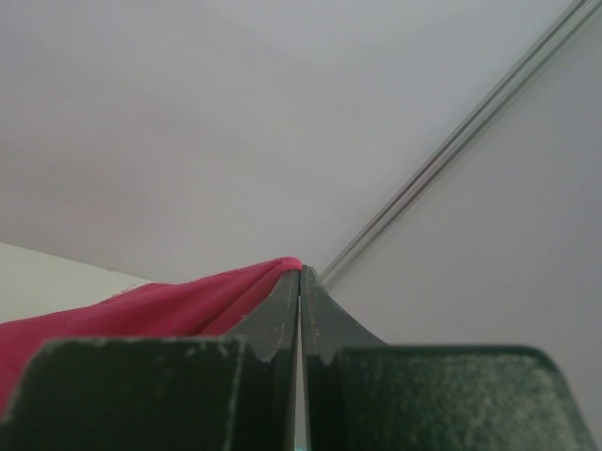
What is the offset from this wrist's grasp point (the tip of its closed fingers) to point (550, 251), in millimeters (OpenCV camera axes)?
(332, 10, 334)

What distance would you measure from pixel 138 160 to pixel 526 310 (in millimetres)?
628

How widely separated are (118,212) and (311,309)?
67.5cm

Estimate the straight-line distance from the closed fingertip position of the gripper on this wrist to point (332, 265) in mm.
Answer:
718

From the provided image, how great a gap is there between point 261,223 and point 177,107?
0.905 ft

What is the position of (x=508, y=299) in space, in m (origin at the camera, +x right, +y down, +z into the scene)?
(0.288, 0.096, 0.508)

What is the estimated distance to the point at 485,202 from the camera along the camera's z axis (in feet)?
1.95

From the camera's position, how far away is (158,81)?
534mm

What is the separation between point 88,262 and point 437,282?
0.68 metres

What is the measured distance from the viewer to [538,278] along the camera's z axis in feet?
1.58

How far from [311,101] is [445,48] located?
0.22 meters

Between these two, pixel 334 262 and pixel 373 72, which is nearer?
pixel 373 72

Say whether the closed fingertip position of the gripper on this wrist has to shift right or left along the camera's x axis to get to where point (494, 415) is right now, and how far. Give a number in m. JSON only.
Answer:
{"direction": "right", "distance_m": 0.017}

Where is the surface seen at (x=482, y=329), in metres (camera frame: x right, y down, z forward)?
(0.259, 0.142, 0.524)

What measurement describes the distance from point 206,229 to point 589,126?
64.8 cm

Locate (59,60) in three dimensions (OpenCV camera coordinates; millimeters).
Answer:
(-333, -233, 498)

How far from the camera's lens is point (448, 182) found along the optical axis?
2.226 feet

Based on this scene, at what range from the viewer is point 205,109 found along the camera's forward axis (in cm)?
57.3

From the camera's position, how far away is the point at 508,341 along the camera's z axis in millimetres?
486

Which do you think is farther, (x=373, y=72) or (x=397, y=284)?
(x=397, y=284)

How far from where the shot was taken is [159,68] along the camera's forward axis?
0.52 metres

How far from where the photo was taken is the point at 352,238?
819mm

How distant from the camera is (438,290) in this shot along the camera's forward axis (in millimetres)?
612

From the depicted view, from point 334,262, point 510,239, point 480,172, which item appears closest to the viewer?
point 510,239

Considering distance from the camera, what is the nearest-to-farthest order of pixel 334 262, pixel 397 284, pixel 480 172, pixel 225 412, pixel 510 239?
1. pixel 225 412
2. pixel 510 239
3. pixel 480 172
4. pixel 397 284
5. pixel 334 262

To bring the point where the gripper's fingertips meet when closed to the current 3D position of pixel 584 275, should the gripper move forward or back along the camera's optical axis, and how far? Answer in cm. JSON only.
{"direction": "forward", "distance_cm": 29.2}

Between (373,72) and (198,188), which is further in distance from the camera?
(198,188)
